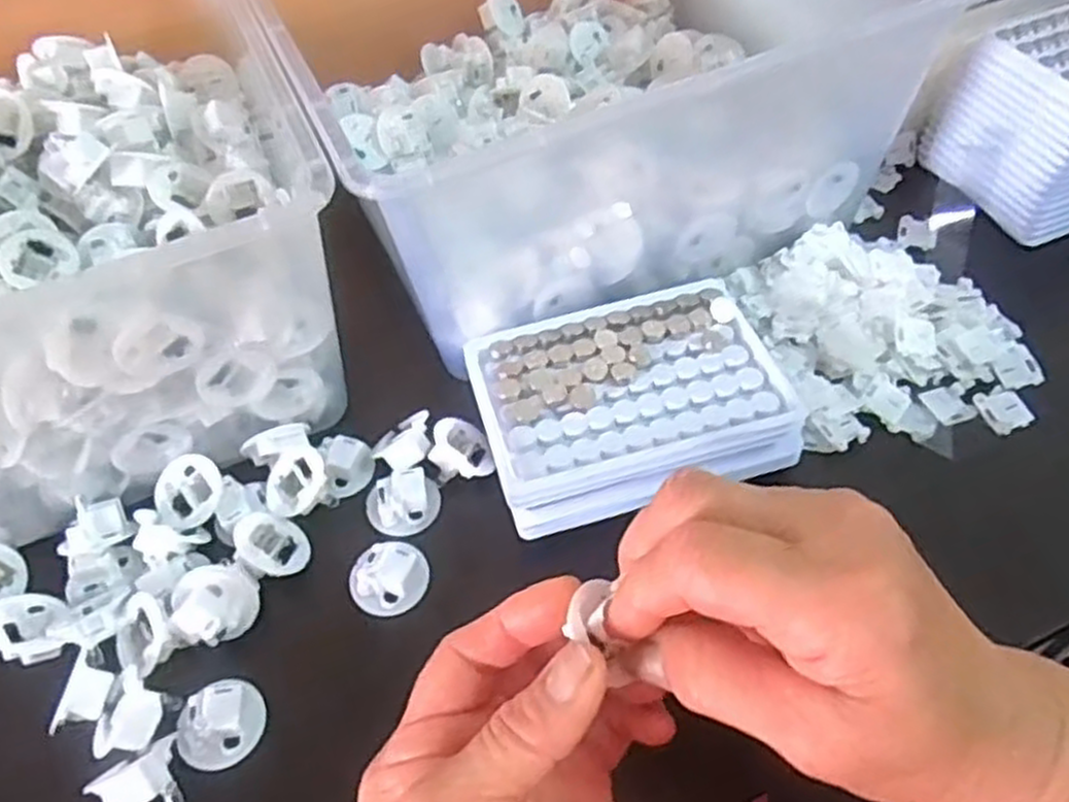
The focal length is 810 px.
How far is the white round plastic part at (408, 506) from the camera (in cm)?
36.7
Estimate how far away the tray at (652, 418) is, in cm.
36.1
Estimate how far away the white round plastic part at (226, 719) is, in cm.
30.8
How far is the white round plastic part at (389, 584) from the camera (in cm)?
34.2
